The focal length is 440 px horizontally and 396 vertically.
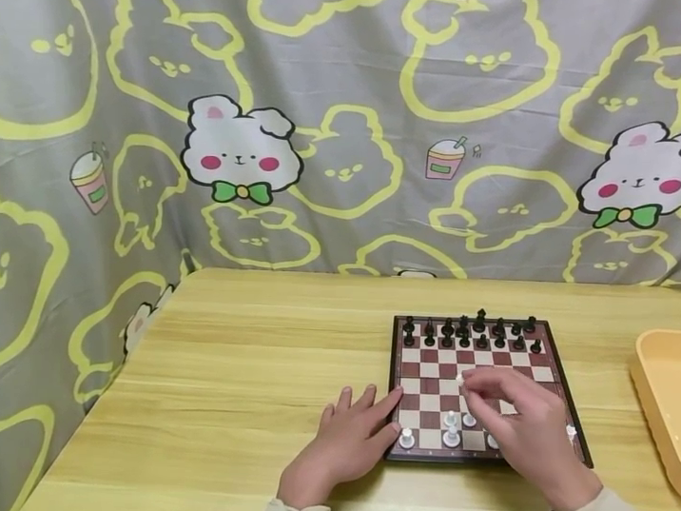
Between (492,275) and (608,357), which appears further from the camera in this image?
(492,275)

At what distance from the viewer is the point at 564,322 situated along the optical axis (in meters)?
0.673

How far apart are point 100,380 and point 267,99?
0.473 m

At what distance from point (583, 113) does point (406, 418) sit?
0.502 m

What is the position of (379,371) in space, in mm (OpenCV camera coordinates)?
(57, 181, 631)

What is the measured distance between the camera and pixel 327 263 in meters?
0.802

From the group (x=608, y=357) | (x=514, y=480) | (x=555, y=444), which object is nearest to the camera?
(x=555, y=444)

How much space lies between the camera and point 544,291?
744 millimetres

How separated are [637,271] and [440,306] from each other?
0.348m

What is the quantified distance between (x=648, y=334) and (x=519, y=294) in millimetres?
229

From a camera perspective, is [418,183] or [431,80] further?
[418,183]

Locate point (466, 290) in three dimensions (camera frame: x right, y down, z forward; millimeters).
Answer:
(226, 69, 768)

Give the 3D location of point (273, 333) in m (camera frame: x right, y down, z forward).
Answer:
(-0.102, 0.135, 0.716)

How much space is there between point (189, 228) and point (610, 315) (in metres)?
0.734

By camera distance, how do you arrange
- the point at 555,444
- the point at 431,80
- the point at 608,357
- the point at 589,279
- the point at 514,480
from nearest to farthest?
the point at 555,444 → the point at 514,480 → the point at 431,80 → the point at 608,357 → the point at 589,279

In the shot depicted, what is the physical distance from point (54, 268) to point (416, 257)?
1.648 ft

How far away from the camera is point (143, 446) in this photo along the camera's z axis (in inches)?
23.02

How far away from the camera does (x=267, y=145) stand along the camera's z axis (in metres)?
0.658

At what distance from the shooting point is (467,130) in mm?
601

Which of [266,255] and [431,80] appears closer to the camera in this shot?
[431,80]

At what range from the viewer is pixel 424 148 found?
24.60 inches

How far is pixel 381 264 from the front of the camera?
786 millimetres

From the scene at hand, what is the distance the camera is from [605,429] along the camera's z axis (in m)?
0.520
